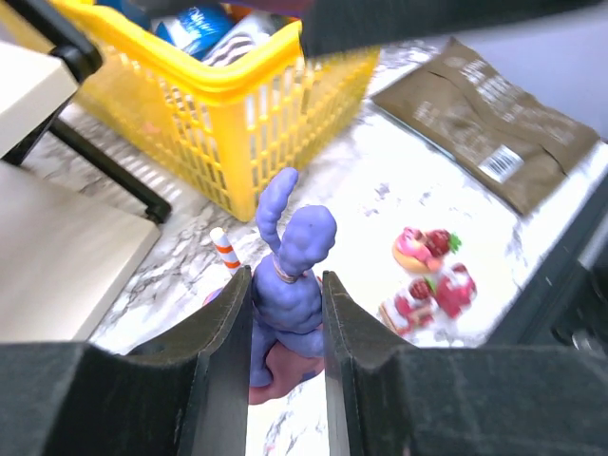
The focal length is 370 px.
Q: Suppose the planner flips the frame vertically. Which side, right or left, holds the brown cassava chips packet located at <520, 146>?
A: right
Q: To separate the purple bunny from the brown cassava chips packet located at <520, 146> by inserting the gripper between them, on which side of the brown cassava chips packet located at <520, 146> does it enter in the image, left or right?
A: left
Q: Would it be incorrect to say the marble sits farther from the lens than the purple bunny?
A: no
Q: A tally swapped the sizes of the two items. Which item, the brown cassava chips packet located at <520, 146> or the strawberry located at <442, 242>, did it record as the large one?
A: the strawberry
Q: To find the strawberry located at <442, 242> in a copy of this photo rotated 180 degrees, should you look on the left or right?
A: left
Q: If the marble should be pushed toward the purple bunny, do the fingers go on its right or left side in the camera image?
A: right
